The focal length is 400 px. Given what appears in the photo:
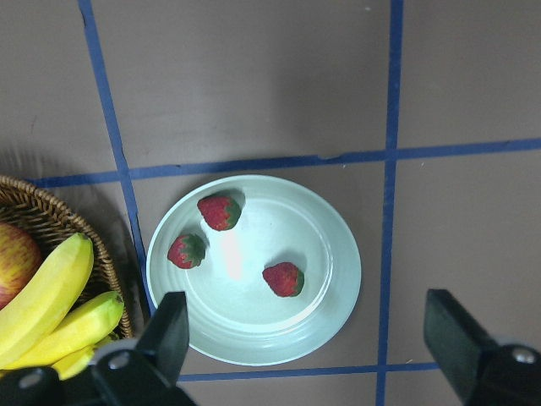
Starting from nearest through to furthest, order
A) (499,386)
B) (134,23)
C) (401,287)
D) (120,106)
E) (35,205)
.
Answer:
(499,386)
(134,23)
(120,106)
(35,205)
(401,287)

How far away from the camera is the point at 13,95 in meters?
0.328

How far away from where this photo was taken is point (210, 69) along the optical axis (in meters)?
0.319

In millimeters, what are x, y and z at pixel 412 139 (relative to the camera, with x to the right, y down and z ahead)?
(116, -53, 340)

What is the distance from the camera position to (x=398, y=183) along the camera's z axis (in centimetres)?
35.4

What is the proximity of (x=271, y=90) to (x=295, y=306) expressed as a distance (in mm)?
207

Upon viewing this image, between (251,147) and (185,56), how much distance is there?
90 mm

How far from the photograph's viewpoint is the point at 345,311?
14.86 inches

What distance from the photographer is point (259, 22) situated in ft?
1.004

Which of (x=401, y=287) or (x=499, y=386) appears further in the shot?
(x=401, y=287)

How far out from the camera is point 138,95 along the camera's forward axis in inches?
12.86

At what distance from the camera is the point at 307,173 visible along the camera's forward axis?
13.83 inches

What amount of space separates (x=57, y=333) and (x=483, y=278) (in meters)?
0.395

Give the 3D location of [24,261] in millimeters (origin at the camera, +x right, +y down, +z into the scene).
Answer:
(-210, 50, 327)

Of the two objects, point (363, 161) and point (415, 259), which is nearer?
point (363, 161)

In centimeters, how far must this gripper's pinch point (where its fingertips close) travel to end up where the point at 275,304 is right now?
24.2

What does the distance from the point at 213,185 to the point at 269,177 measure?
47 mm

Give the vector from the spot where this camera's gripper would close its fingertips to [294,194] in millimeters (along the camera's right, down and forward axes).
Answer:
(4, -44, 182)

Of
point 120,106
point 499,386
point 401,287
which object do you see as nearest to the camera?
point 499,386

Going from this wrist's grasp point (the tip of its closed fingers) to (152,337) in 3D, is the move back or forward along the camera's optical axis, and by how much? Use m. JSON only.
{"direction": "back", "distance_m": 0.048}

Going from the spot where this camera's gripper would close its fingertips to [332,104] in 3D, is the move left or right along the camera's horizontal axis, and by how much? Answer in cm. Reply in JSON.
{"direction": "right", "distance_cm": 3.5}

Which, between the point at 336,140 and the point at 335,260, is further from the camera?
the point at 335,260

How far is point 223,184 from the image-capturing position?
0.334 metres

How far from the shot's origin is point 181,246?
0.347 metres

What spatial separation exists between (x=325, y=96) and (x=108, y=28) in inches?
7.05

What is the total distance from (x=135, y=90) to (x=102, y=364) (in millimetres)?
274

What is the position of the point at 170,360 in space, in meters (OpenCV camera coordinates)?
(-0.033, 0.049, 0.122)
